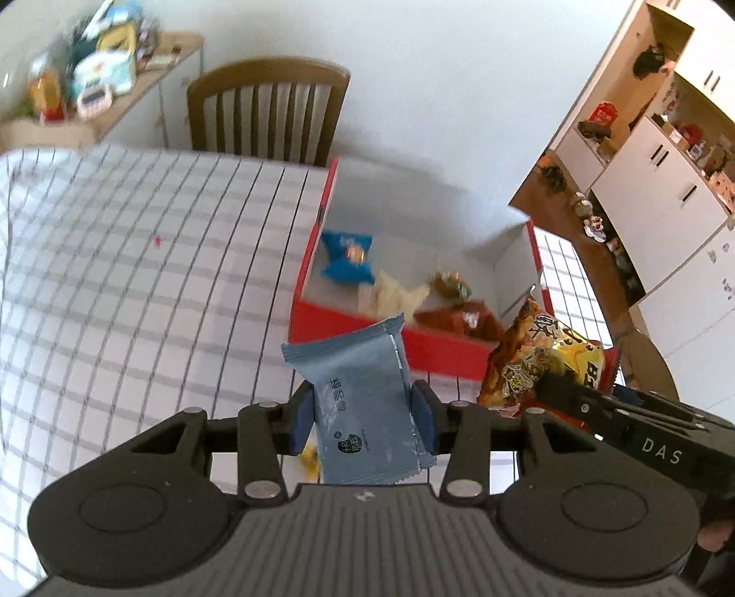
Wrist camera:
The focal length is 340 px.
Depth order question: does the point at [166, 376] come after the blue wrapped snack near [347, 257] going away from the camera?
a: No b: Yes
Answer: a
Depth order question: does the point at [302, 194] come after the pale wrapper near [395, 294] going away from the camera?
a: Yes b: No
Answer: a
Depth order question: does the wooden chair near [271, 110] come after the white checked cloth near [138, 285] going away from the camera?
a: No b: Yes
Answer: b
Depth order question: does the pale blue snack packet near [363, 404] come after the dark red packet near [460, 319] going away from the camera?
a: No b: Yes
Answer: a
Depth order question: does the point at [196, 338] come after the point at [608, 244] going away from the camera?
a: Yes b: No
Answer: b
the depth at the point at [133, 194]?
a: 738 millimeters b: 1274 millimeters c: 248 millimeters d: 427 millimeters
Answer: d
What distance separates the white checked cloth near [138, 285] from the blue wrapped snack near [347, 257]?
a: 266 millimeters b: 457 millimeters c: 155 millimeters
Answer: a
